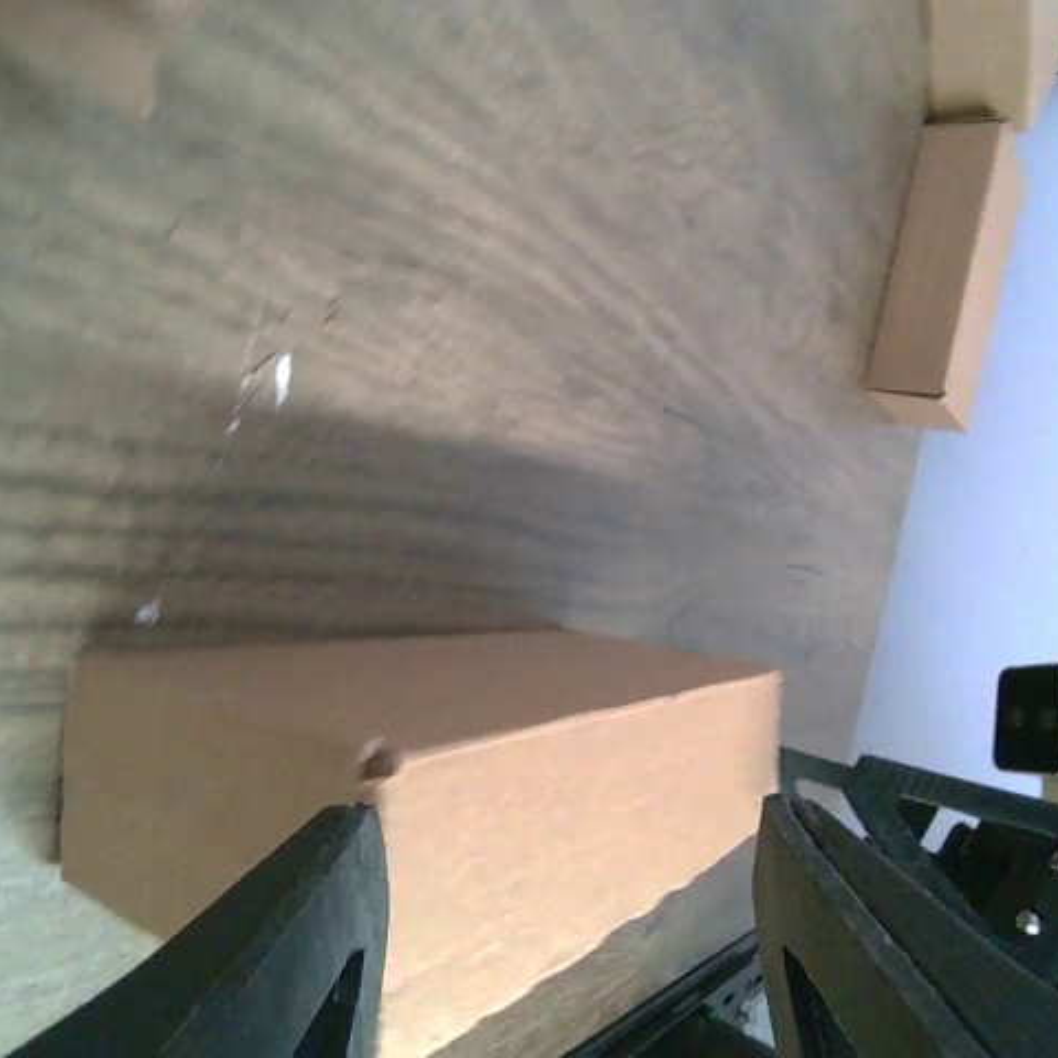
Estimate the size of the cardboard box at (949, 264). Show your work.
Physical size ≈ 19.7 cm
Opposite edges: (911, 424), (984, 122)
Size in the image = √((984 − 911)² + (424 − 122)²) = 311 px
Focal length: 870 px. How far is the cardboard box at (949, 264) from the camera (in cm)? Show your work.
Depth = focal length × physical size / size in the image = 870 × 19.7 / 311 = 55.1 cm
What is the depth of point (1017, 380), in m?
0.73
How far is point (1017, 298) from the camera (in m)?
0.74
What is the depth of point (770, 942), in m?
0.09
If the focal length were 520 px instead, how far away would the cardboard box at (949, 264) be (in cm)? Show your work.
Depth = focal length × physical size / size in the image = 520 × 19.7 / 311 = 32.9 cm
